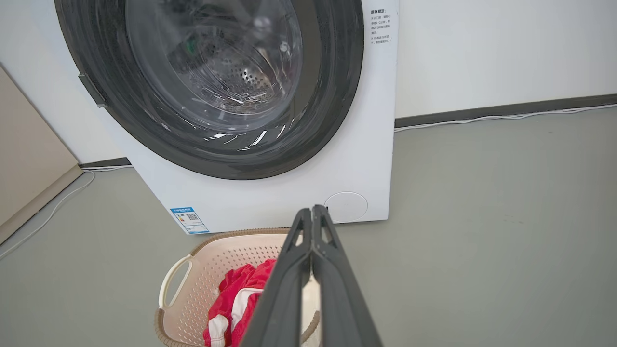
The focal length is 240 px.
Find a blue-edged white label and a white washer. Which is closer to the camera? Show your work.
Blue-edged white label: pixel (185, 213), depth ≈ 64.5 cm
White washer: pixel (238, 87), depth ≈ 45.2 cm
Comparison: 45.2 < 64.5
Closer to the camera: white washer
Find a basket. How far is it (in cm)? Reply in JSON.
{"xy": [234, 248], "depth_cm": 52.5}
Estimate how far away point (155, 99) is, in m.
0.44
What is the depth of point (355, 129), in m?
0.46
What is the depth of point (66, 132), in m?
1.11
